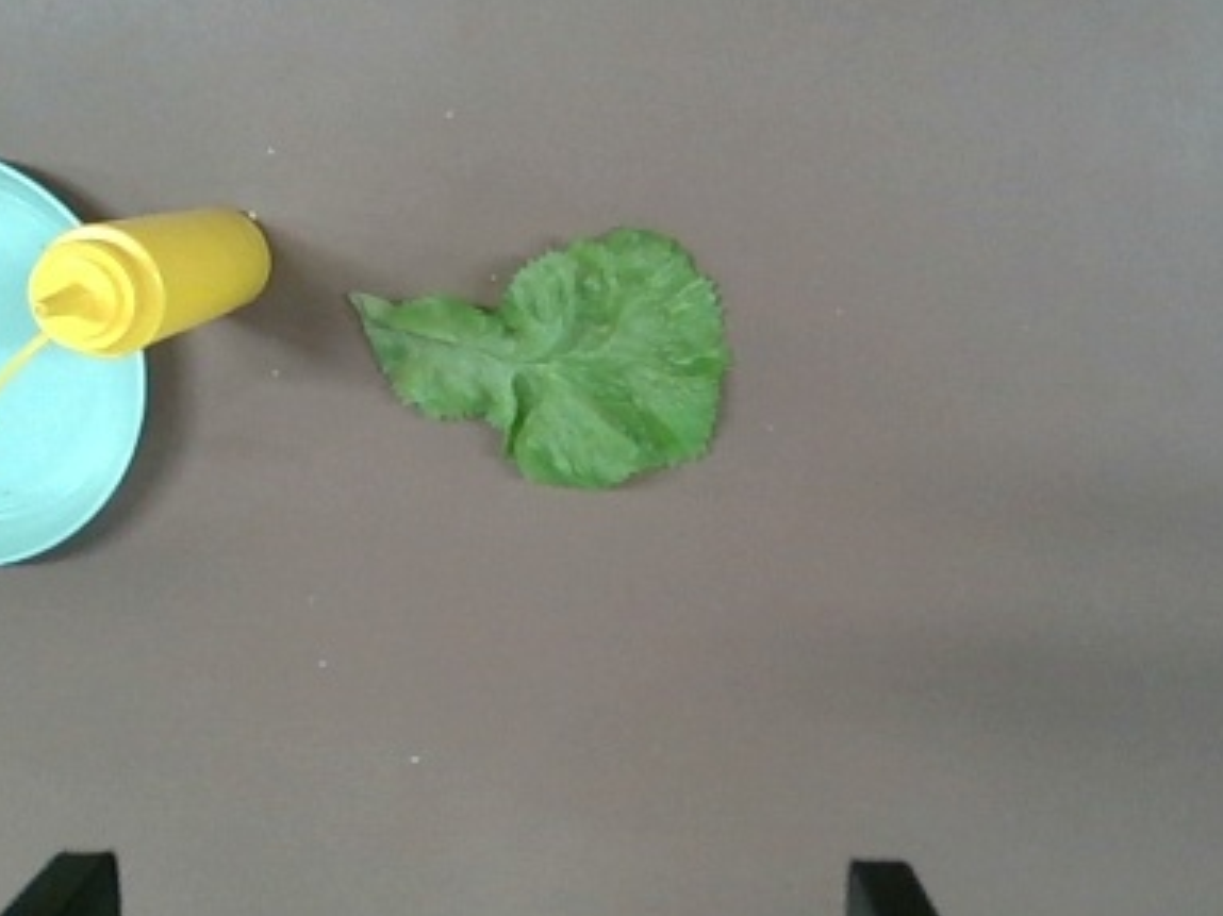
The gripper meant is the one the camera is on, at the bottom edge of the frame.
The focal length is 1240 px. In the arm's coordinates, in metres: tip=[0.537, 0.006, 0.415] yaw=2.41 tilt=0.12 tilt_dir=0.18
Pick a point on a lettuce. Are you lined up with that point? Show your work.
Lettuce: at (563, 352)
Where the gripper would land: (609, 385)
Error right in the image ≈ -0.020 m
Error up in the image ≈ 0.015 m
Image right, in the arm's axes = (cos(yaw), sin(yaw)) = (cos(2.41), sin(2.41)) = (-0.744, 0.668)
Image up, in the arm's axes = (-sin(yaw), cos(yaw)) = (-0.668, -0.744)
Move = error right × image right + error up × image up = -0.020 × (-0.744, 0.668) + 0.015 × (-0.668, -0.744) = (0.005, -0.025) m
Target = tip + move = (0.537, 0.006) + (0.005, -0.025) = (0.542, -0.019) m
Distance to move = √(0.005² + (-0.025)²) = 0.025 m
Lined up (within 0.02 m)? 0.025 ≥ 0.02, so no
